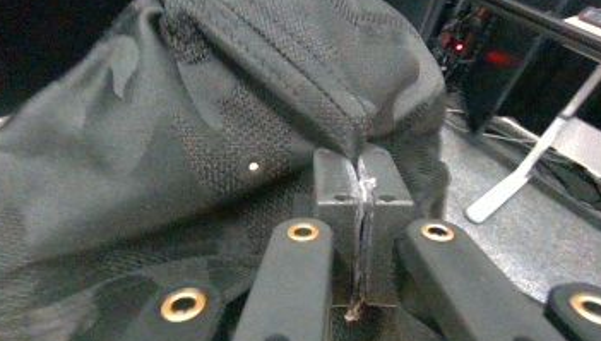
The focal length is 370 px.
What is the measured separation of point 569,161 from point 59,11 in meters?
2.214

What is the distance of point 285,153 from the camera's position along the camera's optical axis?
0.109 meters

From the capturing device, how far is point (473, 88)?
180.2cm

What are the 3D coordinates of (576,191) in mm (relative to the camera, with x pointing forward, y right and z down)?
(1699, 1291, 96)

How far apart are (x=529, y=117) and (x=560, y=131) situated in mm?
508

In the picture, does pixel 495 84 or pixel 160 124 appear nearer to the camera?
pixel 160 124

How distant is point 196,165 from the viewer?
0.105m

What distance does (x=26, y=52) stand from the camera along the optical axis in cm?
111.1

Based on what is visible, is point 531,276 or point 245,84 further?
point 531,276

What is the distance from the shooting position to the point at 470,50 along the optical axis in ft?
5.944

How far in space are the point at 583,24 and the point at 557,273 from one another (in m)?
0.860

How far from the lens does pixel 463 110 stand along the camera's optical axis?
1.943 m

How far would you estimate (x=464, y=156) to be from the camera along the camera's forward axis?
5.721 ft

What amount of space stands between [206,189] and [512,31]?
178.1 centimetres

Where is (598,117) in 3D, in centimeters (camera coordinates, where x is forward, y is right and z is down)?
(158.1, 131.1, -23.3)

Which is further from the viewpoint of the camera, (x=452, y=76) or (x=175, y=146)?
(x=452, y=76)

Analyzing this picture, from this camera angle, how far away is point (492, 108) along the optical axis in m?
1.538
